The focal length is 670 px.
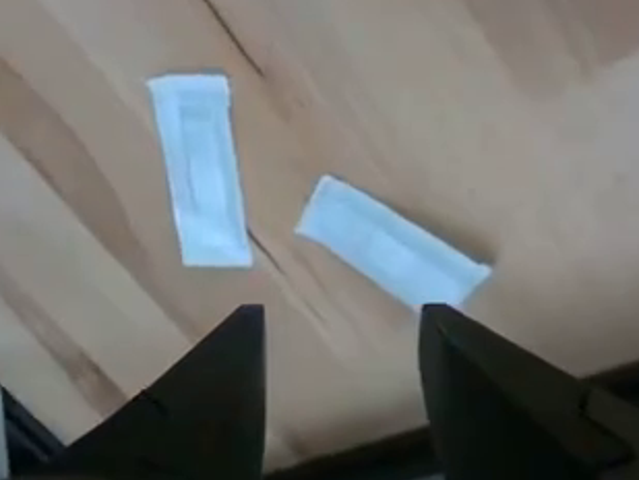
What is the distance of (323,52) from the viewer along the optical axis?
6.32 inches

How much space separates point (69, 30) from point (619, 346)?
6.71 inches

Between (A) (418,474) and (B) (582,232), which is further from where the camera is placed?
(A) (418,474)

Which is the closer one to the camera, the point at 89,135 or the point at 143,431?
the point at 143,431

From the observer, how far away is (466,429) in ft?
0.29

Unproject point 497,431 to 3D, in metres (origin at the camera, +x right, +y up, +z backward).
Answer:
(0.020, -0.022, -0.078)

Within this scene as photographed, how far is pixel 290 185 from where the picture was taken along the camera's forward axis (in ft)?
0.60

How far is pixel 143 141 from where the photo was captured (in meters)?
0.19

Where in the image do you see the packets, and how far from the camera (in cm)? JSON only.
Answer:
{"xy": [203, 174], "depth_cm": 18.8}

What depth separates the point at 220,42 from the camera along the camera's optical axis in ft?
0.54

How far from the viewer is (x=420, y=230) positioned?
181 millimetres

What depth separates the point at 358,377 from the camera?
8.52 inches

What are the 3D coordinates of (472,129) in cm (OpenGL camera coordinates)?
(3.6, 2.6, -16.2)

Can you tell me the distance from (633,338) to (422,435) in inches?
2.92

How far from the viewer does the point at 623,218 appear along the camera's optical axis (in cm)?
16.5

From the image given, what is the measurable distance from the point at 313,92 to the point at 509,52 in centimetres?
4.7

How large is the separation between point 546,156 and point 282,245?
76mm

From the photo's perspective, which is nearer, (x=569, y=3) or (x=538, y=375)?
(x=538, y=375)
